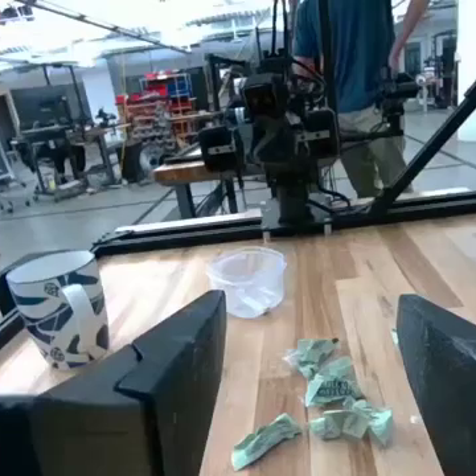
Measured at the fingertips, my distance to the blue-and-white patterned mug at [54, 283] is 14.5 in.
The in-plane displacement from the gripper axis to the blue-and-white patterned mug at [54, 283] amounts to 8.8 in to the left and 4.7 in down.
